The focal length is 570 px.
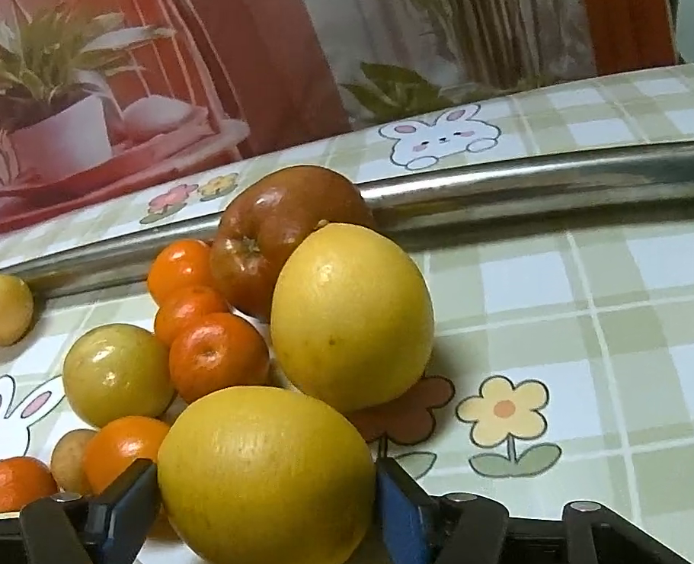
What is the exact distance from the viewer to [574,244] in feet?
0.773

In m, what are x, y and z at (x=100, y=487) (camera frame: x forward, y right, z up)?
(0.174, -0.084, -0.070)

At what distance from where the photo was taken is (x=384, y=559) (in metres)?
0.152

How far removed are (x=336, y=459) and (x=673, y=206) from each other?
8.10 inches

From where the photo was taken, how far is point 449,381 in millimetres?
199

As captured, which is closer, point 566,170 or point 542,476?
point 542,476

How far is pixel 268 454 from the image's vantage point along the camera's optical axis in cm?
11.6

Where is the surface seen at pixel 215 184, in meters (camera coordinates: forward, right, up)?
(0.410, -0.095, 0.073)

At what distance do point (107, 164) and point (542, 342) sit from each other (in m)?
0.604

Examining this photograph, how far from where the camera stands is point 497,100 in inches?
15.31

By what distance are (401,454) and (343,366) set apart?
3.8 centimetres

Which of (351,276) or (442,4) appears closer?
(351,276)

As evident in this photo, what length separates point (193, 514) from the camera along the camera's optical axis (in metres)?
0.115

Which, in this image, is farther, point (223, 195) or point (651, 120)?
point (223, 195)

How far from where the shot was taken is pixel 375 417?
19.6cm

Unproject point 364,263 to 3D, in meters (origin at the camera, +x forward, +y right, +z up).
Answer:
(0.178, 0.005, 0.006)

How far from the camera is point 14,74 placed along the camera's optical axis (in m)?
0.569

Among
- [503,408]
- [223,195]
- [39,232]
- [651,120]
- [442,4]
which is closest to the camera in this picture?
[503,408]

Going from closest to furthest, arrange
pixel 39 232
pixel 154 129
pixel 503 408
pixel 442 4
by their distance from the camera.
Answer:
1. pixel 503 408
2. pixel 39 232
3. pixel 442 4
4. pixel 154 129

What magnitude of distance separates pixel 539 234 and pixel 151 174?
0.537m

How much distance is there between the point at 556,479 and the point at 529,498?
1.0cm

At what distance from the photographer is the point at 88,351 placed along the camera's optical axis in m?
0.210

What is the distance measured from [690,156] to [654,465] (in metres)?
0.144
